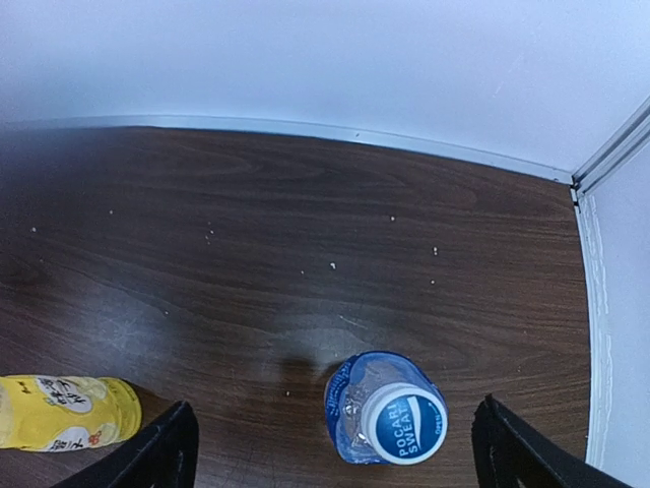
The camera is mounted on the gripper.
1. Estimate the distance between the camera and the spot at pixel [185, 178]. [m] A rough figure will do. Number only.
0.39
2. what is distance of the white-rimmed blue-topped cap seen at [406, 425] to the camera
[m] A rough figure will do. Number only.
0.11
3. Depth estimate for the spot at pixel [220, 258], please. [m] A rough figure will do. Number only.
0.35
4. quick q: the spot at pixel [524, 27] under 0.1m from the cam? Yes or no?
no
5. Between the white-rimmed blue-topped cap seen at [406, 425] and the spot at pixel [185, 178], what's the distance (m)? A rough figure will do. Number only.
0.37
